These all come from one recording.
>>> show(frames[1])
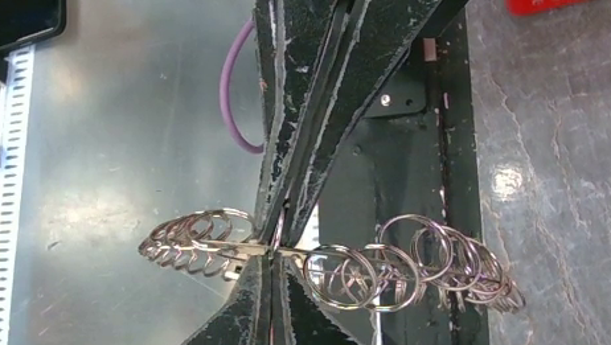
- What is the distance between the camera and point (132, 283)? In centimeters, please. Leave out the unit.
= 57.0
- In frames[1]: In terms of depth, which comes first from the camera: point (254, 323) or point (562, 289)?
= point (254, 323)
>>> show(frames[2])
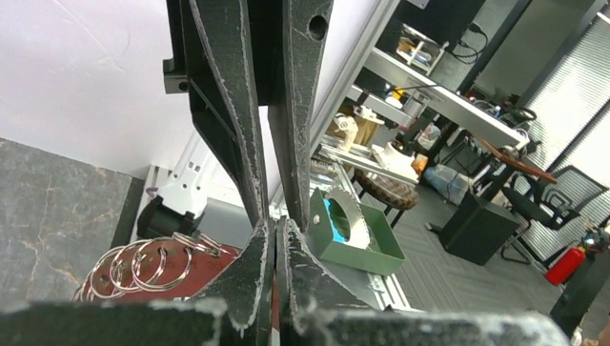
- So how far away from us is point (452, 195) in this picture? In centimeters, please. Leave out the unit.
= 408.6
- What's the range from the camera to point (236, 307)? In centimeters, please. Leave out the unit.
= 7.5
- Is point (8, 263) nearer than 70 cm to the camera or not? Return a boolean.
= true
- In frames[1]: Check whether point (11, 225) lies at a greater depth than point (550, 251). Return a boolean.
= true
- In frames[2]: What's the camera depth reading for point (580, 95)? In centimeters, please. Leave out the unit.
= 417.0
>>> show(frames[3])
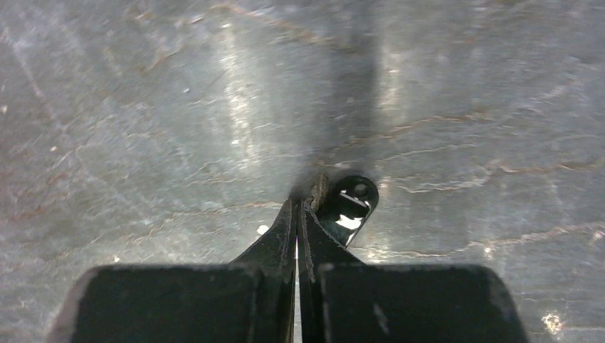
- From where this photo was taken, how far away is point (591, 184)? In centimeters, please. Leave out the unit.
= 13.0
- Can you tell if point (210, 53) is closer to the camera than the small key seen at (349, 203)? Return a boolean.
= true
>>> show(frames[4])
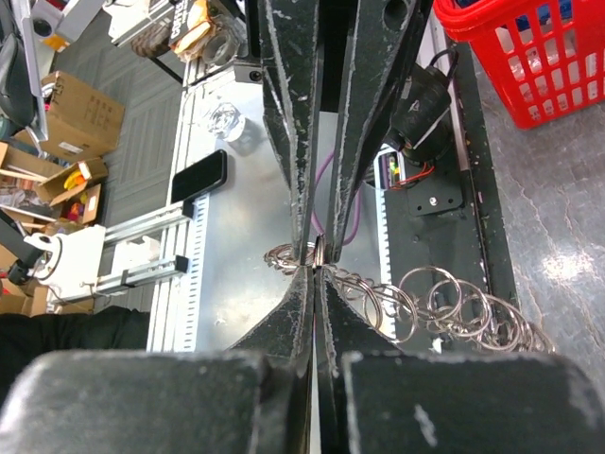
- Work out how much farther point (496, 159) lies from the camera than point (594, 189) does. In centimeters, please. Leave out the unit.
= 7.2
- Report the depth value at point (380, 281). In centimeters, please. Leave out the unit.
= 52.8
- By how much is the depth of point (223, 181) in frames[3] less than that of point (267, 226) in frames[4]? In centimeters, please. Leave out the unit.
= 52.2
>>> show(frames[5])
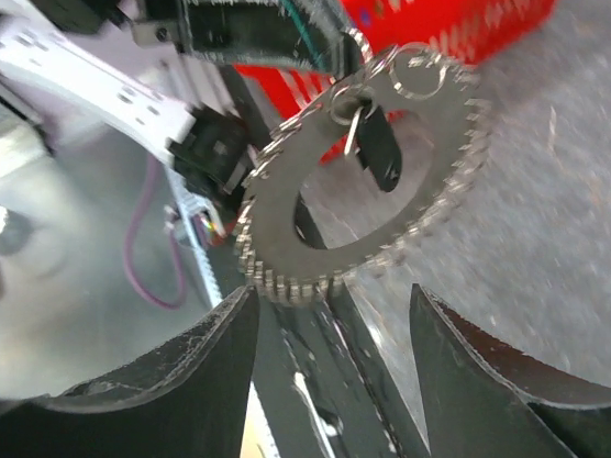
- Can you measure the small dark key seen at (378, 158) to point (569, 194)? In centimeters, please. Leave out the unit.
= 44.6
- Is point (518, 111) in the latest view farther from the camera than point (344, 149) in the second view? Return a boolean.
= false
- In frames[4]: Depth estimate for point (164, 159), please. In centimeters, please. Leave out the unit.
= 246.3
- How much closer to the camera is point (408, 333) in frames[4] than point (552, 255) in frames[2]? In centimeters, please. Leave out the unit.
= 329.8
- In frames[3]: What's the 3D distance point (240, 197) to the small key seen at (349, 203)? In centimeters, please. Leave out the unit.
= 5.3
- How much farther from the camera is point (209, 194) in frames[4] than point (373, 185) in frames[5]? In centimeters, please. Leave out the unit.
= 18.6
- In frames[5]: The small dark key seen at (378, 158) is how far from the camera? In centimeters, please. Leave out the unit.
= 17.2
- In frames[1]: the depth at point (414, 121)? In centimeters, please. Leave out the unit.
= 52.8
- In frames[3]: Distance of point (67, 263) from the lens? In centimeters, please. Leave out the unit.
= 19.2
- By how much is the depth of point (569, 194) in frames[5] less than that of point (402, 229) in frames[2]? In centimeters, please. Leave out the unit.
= 258.4
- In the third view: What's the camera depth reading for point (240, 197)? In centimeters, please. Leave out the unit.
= 15.3
